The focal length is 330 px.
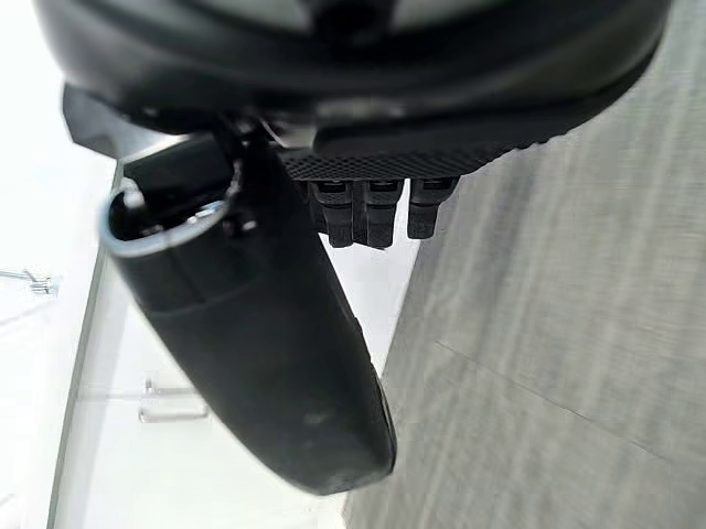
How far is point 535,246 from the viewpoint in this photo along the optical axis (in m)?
0.710

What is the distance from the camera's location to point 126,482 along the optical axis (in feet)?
2.229

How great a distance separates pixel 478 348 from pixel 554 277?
0.229m

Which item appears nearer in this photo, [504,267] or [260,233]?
[260,233]

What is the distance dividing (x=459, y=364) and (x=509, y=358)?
127mm

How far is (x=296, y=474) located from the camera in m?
0.072

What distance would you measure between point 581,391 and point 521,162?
503 mm

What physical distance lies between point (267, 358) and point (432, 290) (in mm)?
883

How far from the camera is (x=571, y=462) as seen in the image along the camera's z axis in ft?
1.907

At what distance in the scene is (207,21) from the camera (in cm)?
4.0

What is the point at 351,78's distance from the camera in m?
0.047

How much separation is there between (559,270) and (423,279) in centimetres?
36.0

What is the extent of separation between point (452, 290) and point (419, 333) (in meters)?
0.157

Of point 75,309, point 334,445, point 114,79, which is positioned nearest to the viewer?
point 114,79

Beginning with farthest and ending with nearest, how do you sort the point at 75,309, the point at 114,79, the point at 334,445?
the point at 75,309, the point at 334,445, the point at 114,79

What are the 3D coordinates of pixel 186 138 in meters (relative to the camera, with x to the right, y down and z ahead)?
(-0.026, -0.020, 0.051)

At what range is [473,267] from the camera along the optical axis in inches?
32.34

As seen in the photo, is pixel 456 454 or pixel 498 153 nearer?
pixel 498 153

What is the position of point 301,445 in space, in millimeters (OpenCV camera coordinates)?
(-11, 36, 67)

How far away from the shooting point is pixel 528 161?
76.1 cm

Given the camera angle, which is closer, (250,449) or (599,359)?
(250,449)

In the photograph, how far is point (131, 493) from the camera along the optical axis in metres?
0.689

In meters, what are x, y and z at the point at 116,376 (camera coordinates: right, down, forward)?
(-0.456, 0.205, 0.634)
